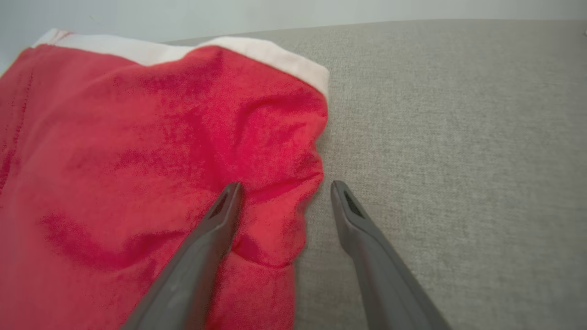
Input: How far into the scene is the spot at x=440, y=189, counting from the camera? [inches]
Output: 3.8 in
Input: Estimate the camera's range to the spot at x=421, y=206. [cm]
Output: 9.3 cm
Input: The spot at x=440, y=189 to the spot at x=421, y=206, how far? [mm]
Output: 12 mm
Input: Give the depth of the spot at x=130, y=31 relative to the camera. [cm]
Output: 50.4 cm
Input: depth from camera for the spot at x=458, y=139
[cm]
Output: 11.3 cm
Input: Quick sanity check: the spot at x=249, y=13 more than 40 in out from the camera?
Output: no
